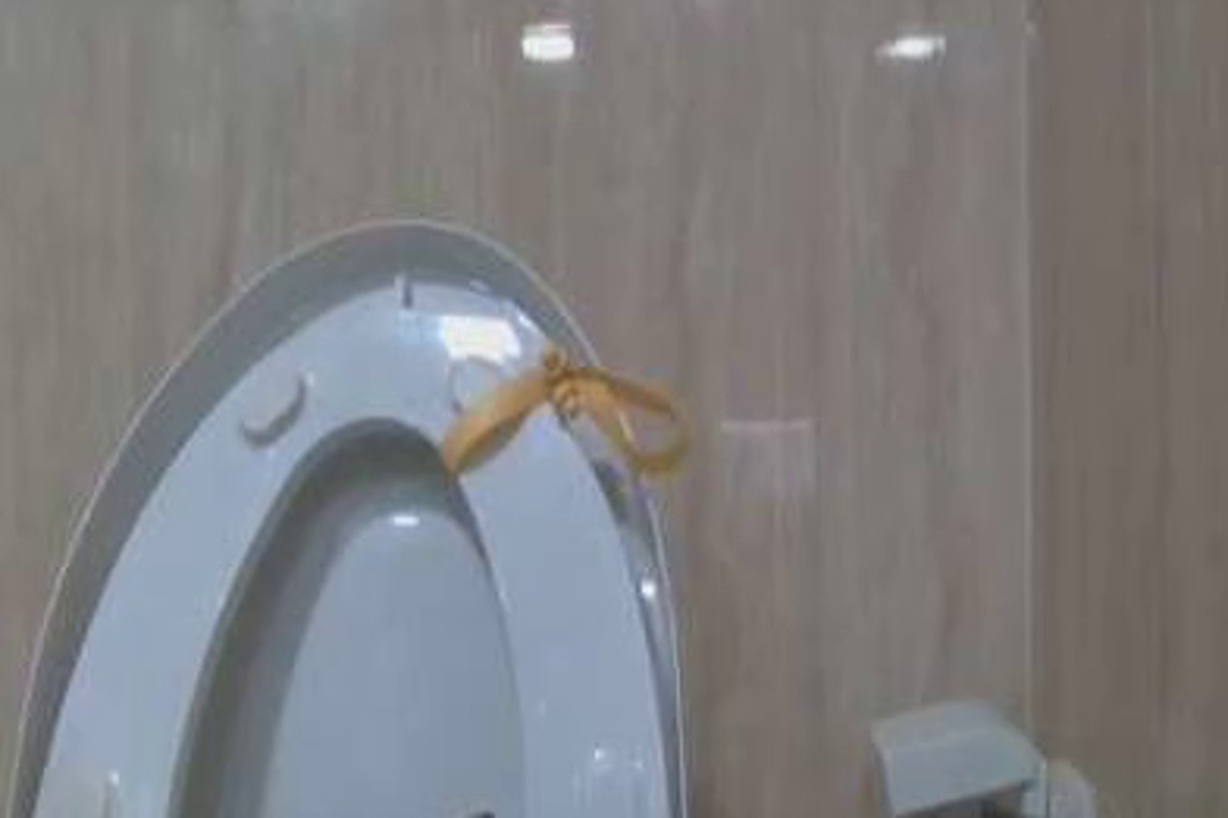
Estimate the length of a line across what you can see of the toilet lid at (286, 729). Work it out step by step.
Real size ≈ 38.8 cm
Edges: (22, 740), (679, 715)
Apparent size = √((679 − 22)² + (740 − 715)²) = 657 px
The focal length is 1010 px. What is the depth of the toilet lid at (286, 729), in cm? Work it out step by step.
Distance from the camera = focal length × real size ÷ apparent size = 1010 × 38.8 ÷ 657 = 59.6 cm
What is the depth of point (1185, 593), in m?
0.604
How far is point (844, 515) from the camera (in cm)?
90.9
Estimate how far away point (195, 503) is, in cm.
62.3
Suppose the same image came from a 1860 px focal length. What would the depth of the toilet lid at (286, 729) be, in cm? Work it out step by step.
Distance from the camera = focal length × real size ÷ apparent size = 1860 × 38.8 ÷ 657 = 109.8 cm
